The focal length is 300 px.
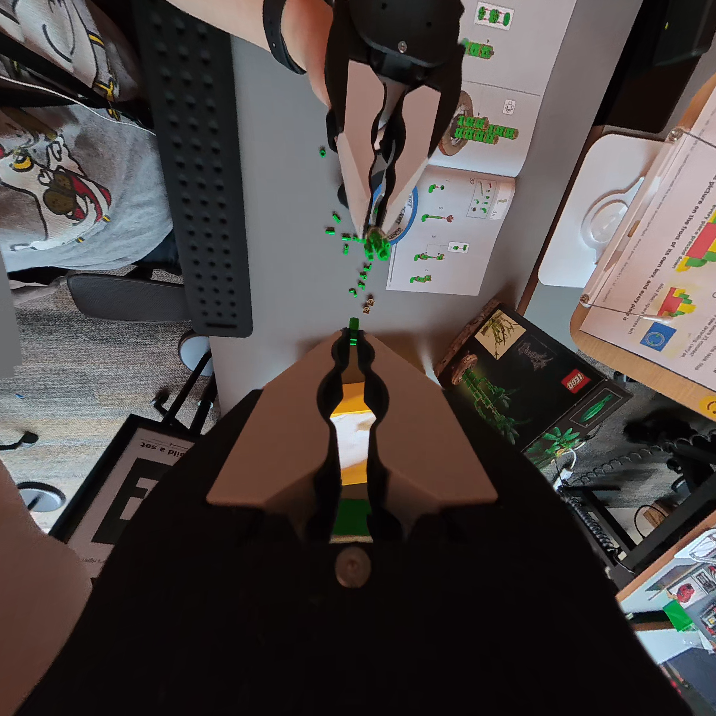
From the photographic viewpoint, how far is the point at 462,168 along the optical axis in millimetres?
447

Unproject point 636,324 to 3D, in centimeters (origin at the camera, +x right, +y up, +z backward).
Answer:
(36.4, 4.4, -39.3)

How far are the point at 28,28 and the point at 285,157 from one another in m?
0.243

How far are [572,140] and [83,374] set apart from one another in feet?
5.987

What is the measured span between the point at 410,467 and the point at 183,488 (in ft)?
0.169

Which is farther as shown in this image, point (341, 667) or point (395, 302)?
point (395, 302)

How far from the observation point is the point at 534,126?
1.391 feet

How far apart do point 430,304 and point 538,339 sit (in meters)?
0.191

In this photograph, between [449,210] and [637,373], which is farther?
[449,210]

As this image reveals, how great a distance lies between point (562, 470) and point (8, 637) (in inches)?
99.92

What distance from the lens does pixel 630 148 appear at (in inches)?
17.84

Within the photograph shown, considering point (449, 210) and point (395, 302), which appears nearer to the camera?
point (449, 210)

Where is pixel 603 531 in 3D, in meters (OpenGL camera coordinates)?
(1.670, -1.181, -2.043)

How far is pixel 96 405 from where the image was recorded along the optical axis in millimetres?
1426

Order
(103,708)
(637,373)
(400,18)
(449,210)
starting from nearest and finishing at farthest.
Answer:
(103,708), (400,18), (637,373), (449,210)

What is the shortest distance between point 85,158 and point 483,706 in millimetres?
510

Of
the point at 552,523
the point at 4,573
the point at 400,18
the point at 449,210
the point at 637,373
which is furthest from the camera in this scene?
the point at 449,210

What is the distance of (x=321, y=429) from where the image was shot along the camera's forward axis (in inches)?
3.21

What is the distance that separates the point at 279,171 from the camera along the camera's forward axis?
1.408 feet

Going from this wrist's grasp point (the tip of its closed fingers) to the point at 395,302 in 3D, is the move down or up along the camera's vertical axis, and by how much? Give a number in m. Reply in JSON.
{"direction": "up", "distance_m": 0.088}

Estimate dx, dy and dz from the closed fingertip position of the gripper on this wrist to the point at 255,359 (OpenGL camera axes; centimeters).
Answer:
(-19.8, -1.6, -43.3)

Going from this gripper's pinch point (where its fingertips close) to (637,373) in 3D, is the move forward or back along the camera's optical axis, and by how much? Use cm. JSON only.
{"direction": "forward", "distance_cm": 24.7}

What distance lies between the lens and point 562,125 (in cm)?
43.3

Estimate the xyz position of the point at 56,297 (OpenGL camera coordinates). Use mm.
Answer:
(-1160, 231, -1154)

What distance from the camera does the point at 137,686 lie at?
3.9 cm

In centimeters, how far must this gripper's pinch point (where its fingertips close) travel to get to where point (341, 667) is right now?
12.5

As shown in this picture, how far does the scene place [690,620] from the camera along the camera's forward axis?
1.524 meters
